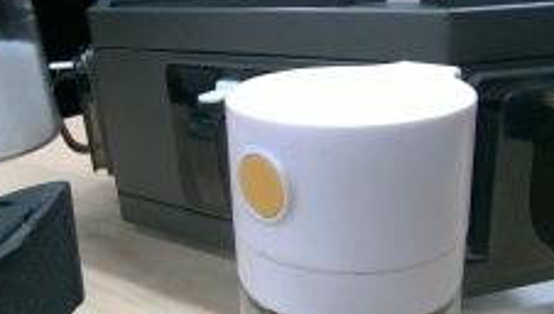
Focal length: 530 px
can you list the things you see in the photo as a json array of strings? ["white lid with an orange button", "dark grey boxy object", "clear container with something white in it", "black textured gripper finger", "light wooden surface"]
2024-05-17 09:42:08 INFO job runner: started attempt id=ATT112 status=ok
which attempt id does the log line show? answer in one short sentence the attempt id is ATT112.
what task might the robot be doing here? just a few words maybe handling a lidded container
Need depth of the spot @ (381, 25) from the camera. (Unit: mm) It's about 233 millimetres away.
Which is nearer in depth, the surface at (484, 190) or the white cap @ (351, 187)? Should be the white cap @ (351, 187).
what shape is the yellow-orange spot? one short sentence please it's a round, slightly oval spot.
